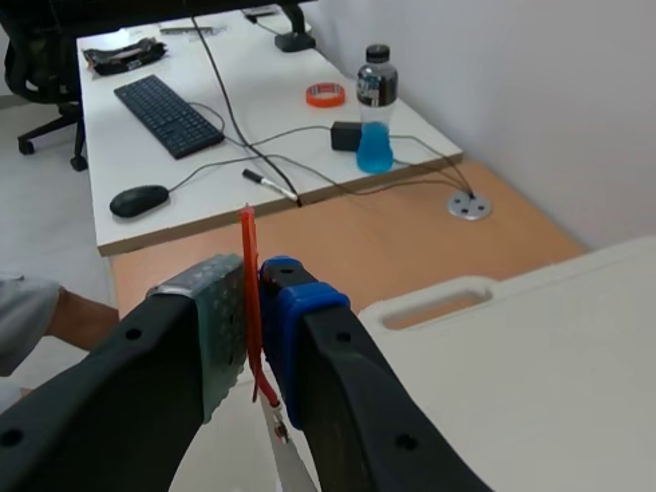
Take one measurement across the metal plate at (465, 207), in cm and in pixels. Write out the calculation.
Physical size ≈ 7.2 cm
Edge pixels: (447, 203), (491, 211)
Size in the image = √((491 - 447)² + (211 - 203)²) = 45 px
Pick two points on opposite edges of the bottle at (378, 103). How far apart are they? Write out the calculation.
Physical size ≈ 22.1 cm
Edge pixels: (378, 44), (378, 172)
Size in the image = 172 - 44 = 128 px
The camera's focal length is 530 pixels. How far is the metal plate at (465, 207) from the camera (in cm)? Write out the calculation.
Depth = focal length · physical size / size in the image = 530 · 7.2 / 45 = 84.8 cm
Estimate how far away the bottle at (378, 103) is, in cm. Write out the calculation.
Depth = focal length · physical size / size in the image = 530 · 22.1 / 128 = 91.5 cm
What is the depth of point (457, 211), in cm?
88.0
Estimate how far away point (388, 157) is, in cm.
96.0
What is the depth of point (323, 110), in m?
1.14
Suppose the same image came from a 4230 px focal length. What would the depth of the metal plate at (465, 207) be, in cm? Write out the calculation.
Depth = focal length · physical size / size in the image = 4230 · 7.2 / 45 = 676.8 cm
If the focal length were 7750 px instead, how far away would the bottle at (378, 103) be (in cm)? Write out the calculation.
Depth = focal length · physical size / size in the image = 7750 · 22.1 / 128 = 1338.1 cm
